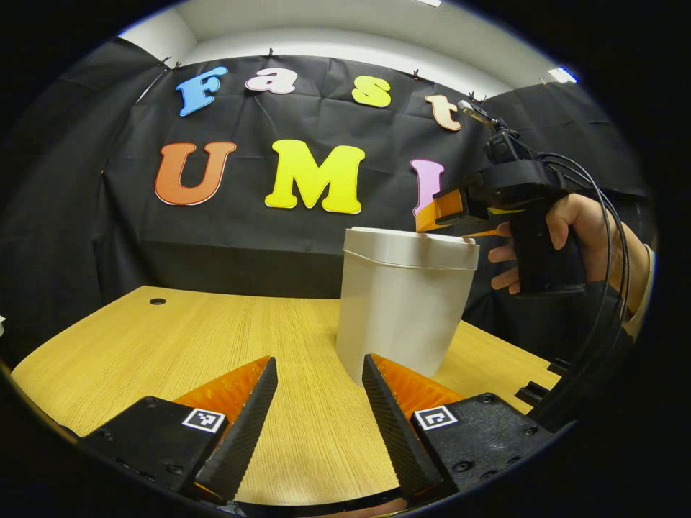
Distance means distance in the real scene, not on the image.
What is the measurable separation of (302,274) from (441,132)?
0.964m

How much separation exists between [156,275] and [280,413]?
660mm

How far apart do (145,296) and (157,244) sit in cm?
20.3

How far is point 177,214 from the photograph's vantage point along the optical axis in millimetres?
581

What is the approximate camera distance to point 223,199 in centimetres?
63.4

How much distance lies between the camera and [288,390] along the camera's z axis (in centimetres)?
28.3

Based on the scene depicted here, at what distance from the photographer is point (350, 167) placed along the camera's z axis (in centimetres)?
76.2

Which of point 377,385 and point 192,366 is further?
point 192,366

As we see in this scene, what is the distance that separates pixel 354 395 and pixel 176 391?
0.872 ft

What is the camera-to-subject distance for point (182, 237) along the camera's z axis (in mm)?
592

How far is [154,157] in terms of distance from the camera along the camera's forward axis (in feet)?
1.732

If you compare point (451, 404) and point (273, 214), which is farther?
point (273, 214)

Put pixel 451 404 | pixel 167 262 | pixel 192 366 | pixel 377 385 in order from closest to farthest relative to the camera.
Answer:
pixel 451 404, pixel 377 385, pixel 192 366, pixel 167 262

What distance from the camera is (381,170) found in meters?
0.799

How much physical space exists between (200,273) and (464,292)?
0.706 meters

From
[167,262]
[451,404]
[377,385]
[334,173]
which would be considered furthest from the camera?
[334,173]

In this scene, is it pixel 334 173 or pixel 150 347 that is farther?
pixel 334 173

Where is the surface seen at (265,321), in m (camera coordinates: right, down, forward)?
(-0.190, 0.171, 0.513)

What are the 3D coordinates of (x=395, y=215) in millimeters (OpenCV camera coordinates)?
(186, -181, 821)

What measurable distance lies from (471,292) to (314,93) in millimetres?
1121

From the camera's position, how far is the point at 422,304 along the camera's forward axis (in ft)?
0.939

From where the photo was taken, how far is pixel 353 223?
773mm

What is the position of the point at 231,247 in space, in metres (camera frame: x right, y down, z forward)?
(-0.350, -0.044, 0.647)
